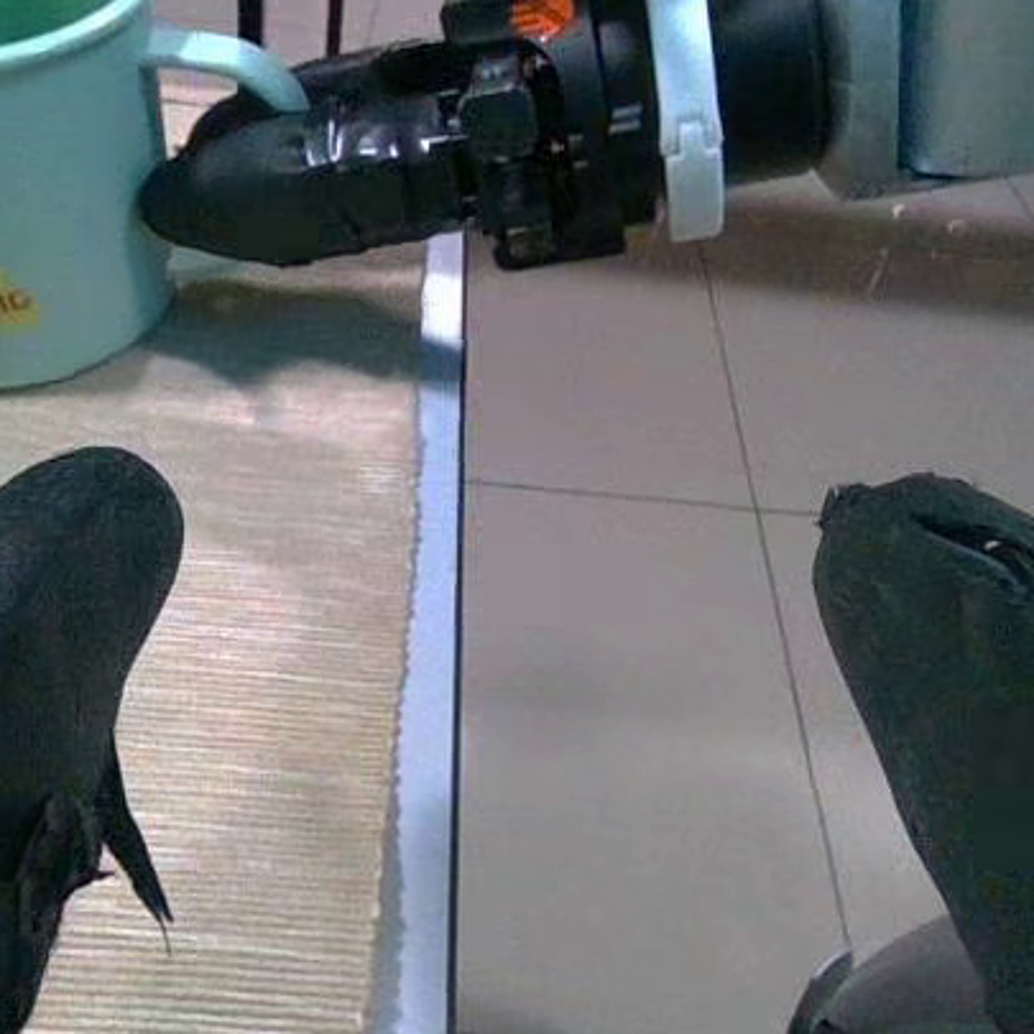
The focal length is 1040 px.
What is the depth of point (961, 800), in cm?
7.7
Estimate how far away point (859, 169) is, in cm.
20.3
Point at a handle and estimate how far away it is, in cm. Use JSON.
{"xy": [251, 65], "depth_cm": 21.7}
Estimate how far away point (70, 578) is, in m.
0.078
